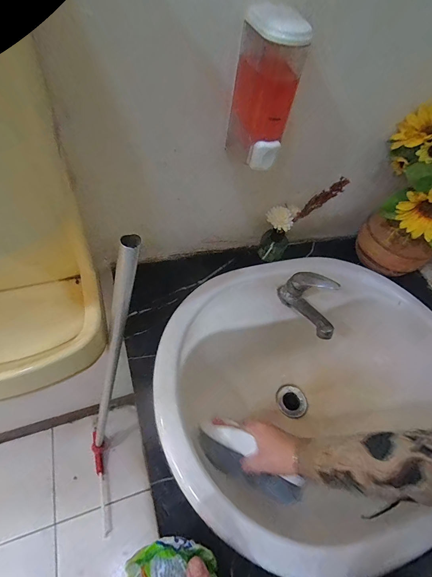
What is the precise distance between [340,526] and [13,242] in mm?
679

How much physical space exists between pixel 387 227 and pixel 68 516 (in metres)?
1.227

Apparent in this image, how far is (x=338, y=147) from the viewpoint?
472mm

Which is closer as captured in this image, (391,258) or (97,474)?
(391,258)

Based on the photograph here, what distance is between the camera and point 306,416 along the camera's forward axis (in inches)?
23.22

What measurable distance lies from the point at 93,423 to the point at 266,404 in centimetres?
81.1

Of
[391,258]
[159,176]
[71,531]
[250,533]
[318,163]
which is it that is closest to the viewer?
[250,533]

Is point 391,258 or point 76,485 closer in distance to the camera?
point 391,258

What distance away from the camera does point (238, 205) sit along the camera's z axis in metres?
0.510

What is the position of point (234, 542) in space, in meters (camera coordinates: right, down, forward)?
(0.021, 0.277, 0.332)

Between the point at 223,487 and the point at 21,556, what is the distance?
943 millimetres

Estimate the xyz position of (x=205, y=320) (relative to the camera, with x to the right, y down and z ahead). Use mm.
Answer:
(-18, 52, 495)

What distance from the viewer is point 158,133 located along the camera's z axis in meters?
0.406

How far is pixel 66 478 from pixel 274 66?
127.6cm

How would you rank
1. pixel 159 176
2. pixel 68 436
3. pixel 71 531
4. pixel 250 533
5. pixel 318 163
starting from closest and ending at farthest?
pixel 250 533 → pixel 159 176 → pixel 318 163 → pixel 71 531 → pixel 68 436

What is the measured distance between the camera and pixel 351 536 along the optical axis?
44.8cm

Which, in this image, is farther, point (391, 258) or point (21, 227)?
point (391, 258)

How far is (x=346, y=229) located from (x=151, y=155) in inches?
16.14

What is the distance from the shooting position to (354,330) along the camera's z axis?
59.6cm

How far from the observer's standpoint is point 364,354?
0.588m

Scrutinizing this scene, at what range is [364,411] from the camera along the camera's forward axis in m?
0.572

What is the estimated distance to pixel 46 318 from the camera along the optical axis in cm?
48.0

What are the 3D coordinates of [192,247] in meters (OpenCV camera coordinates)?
(-0.045, -0.077, 0.569)
